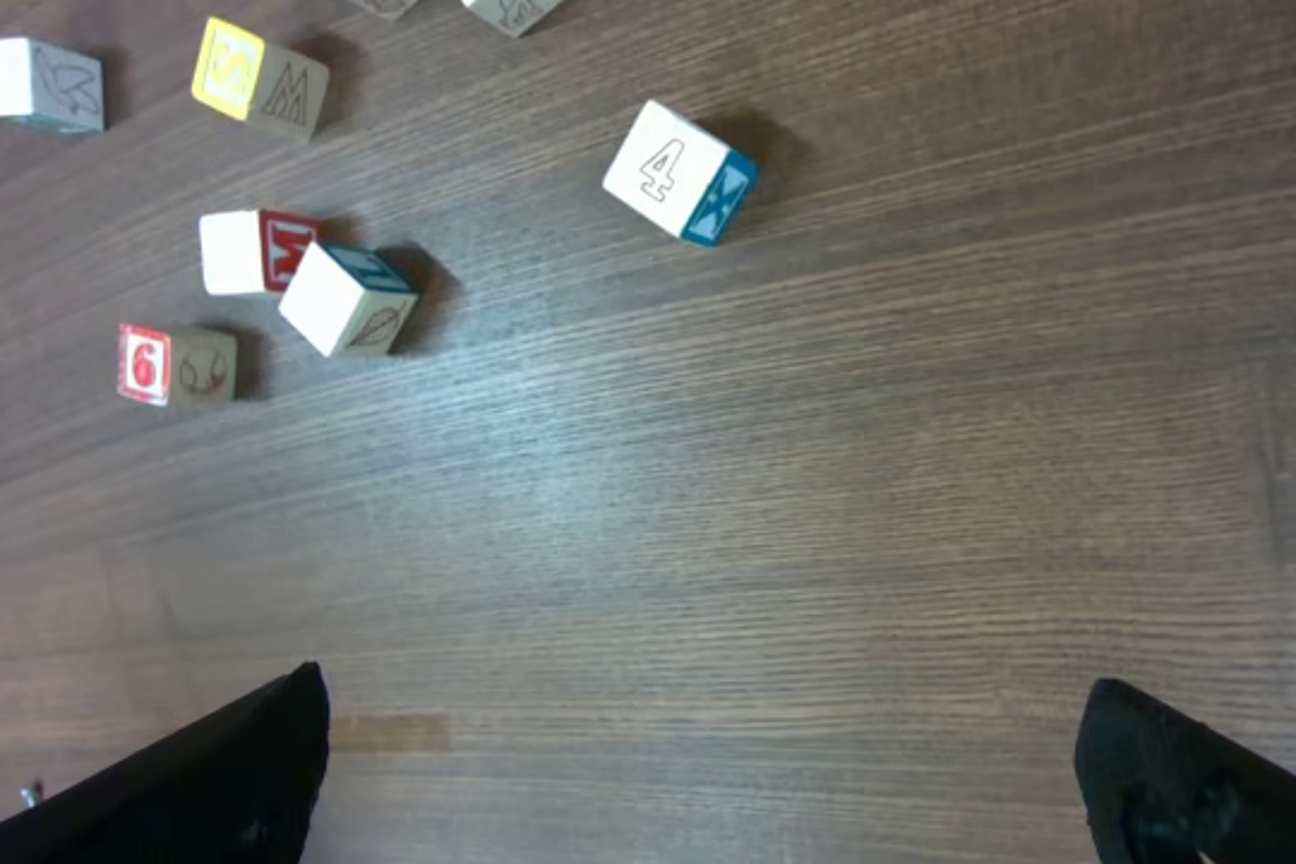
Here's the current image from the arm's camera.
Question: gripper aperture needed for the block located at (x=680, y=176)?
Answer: 0.029 m.

